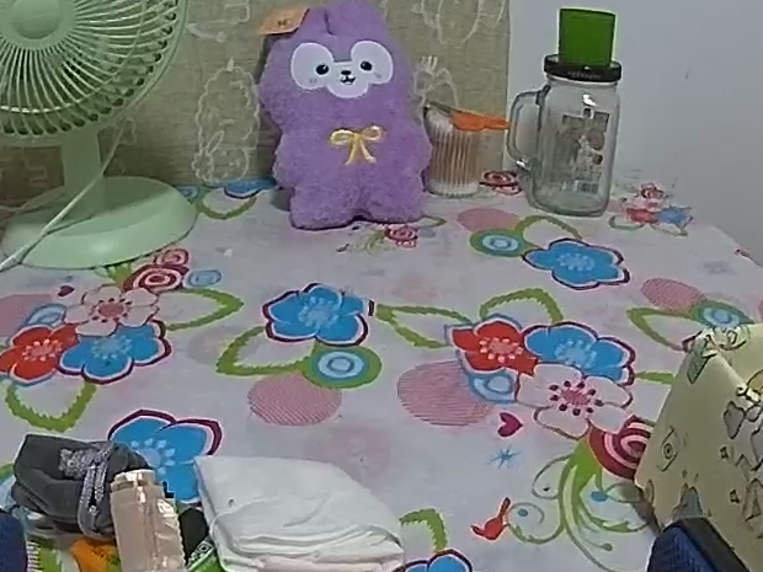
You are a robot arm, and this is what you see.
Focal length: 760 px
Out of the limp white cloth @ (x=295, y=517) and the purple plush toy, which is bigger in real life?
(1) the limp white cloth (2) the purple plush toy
2
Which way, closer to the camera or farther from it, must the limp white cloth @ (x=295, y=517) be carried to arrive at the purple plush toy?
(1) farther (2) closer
1
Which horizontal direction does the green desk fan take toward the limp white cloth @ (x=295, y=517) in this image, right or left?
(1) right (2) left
1
